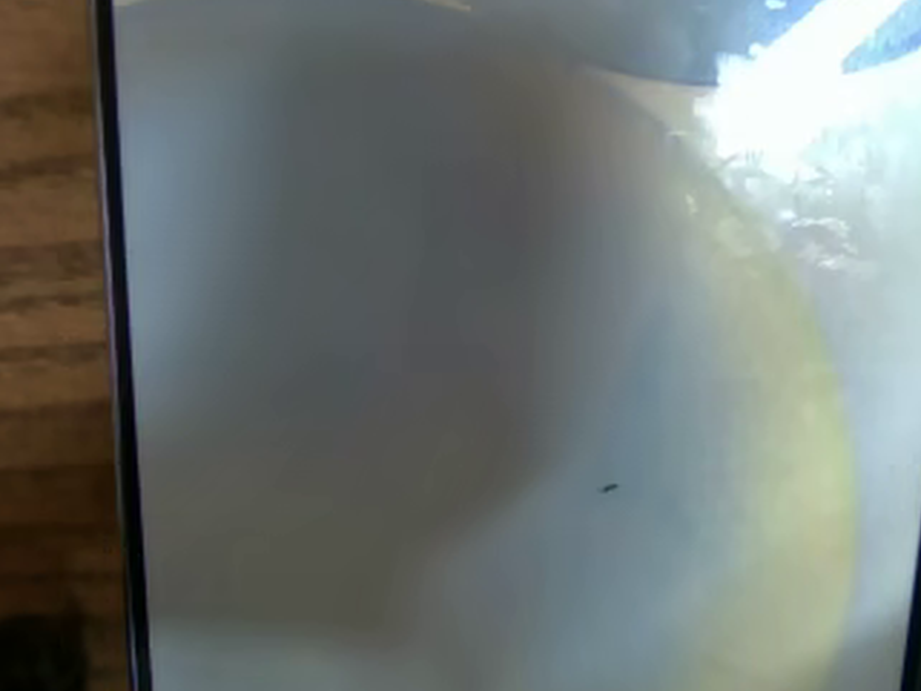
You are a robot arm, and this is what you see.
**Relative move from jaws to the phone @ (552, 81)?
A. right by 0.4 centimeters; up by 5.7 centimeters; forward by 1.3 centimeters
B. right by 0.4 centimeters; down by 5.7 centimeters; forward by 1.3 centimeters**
A. right by 0.4 centimeters; up by 5.7 centimeters; forward by 1.3 centimeters

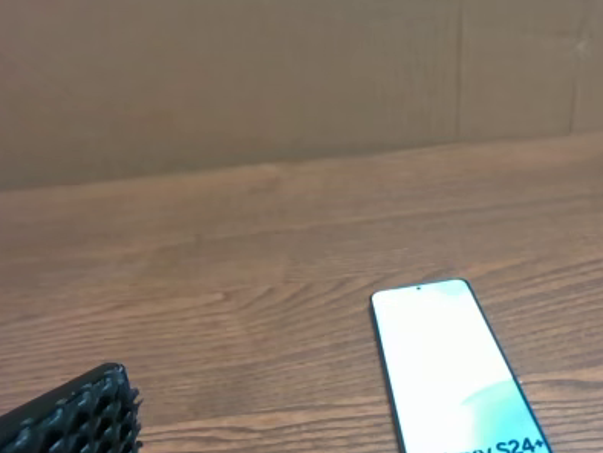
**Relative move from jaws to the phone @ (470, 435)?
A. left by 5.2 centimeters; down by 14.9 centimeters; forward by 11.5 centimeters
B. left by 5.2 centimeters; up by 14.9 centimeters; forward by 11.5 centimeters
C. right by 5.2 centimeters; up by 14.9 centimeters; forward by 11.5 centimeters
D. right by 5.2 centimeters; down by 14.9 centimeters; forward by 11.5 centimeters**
D. right by 5.2 centimeters; down by 14.9 centimeters; forward by 11.5 centimeters

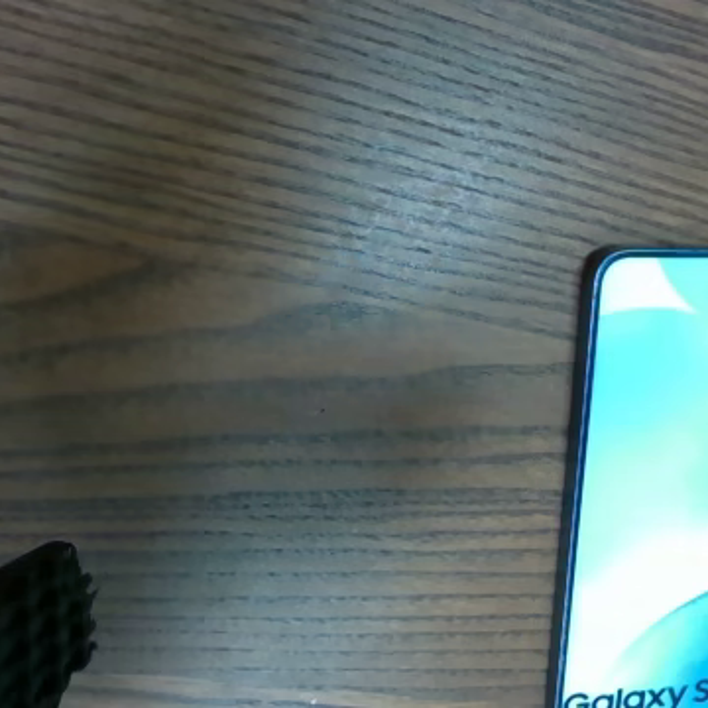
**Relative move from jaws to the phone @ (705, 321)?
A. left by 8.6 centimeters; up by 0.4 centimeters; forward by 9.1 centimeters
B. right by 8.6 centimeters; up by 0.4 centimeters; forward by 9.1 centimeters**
B. right by 8.6 centimeters; up by 0.4 centimeters; forward by 9.1 centimeters

